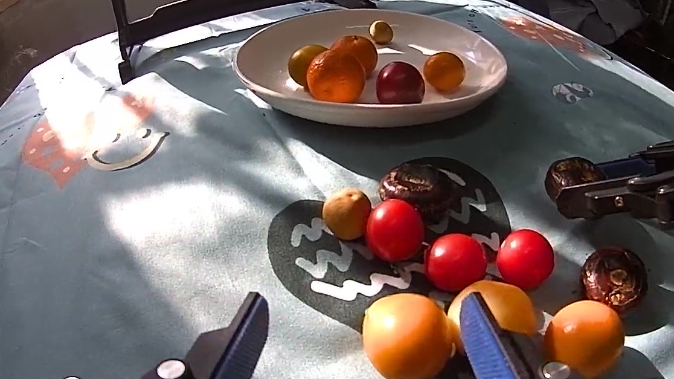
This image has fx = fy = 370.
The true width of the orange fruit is 3.6 centimetres.
